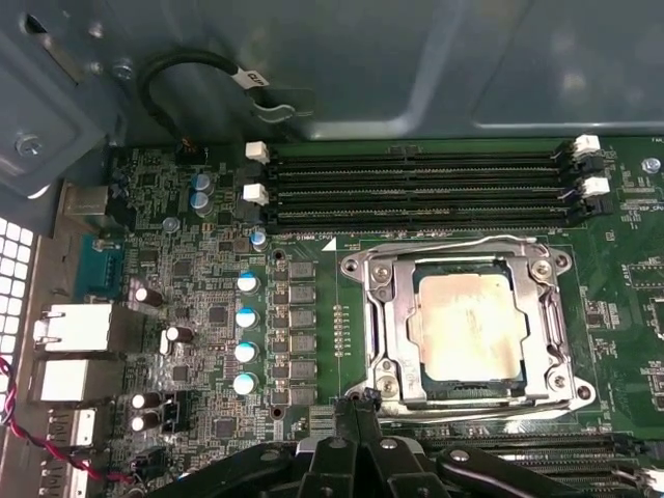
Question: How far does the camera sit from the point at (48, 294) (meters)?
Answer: The depth is 0.151 meters.

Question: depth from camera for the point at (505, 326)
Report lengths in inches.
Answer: Its depth is about 6.6 inches.

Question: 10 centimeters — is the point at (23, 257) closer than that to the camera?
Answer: nope

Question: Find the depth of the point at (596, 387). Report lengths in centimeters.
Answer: Maybe 16.9 centimeters.

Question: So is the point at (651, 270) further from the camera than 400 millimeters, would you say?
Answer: nope

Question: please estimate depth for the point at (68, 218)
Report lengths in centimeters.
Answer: Estimated at 16.4 centimeters.

